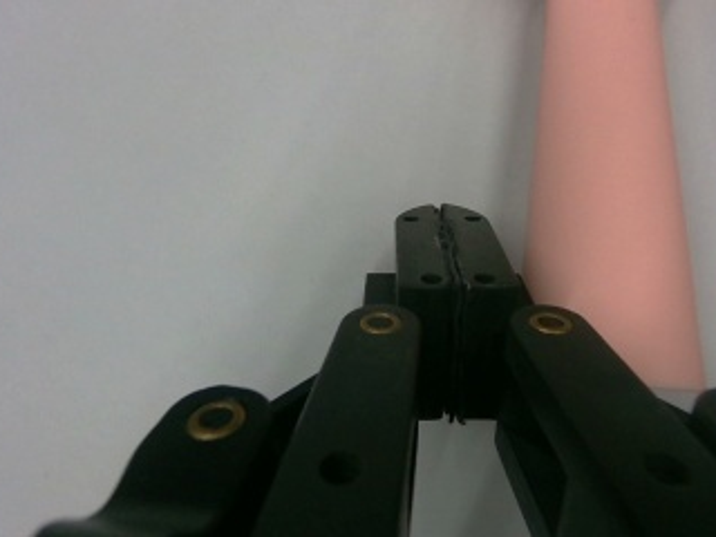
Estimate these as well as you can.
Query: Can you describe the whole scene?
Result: Your black gripper reaches in from the bottom of the view with its fingers pressed together and brass-coloured rings at its joints. To the right is a smooth pink object that widens towards its near end and runs out of view at the top. The rest of the view is a plain, pale surface with soft shadows.
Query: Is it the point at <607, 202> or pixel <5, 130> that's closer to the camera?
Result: The point at <607, 202>.
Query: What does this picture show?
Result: Your black gripper, with its fingers closed, is beside a smooth pink object on a pale surface.
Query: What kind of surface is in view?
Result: A plain, pale grey or white surface.
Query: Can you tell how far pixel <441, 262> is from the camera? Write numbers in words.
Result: Eighty-five millimetres.
